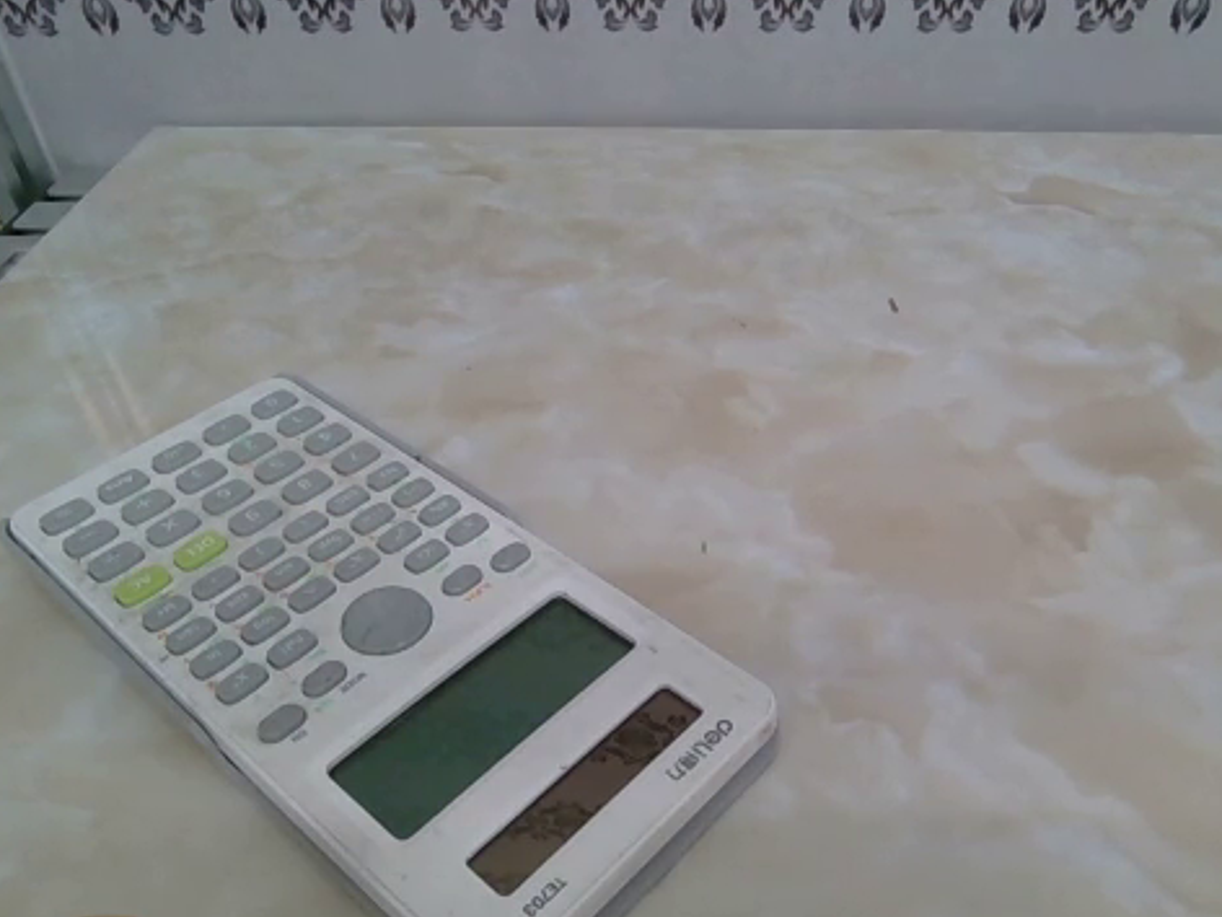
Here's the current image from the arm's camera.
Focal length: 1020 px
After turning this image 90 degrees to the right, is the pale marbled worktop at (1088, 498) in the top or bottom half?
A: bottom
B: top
A: bottom
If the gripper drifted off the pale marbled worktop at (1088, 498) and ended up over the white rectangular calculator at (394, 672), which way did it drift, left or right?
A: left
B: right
A: left
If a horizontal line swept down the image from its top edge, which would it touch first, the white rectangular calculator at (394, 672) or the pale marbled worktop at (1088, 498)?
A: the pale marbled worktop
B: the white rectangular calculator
A: the pale marbled worktop
